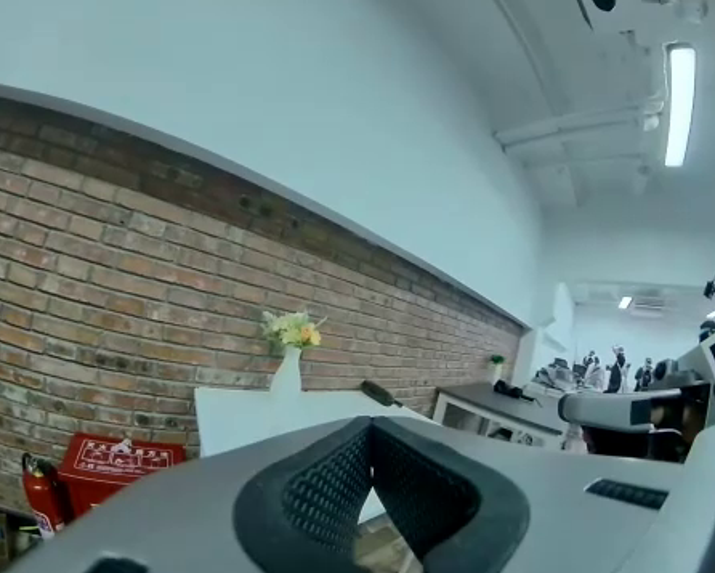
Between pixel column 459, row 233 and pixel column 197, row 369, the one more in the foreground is pixel column 197, row 369.
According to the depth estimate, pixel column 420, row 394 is fifty-three inches from the camera.
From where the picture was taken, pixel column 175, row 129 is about nineteen inches away.
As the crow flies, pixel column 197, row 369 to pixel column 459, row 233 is fifty-three inches.
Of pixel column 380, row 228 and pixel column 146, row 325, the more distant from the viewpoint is pixel column 380, row 228.
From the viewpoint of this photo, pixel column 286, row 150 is twenty-seven inches away.
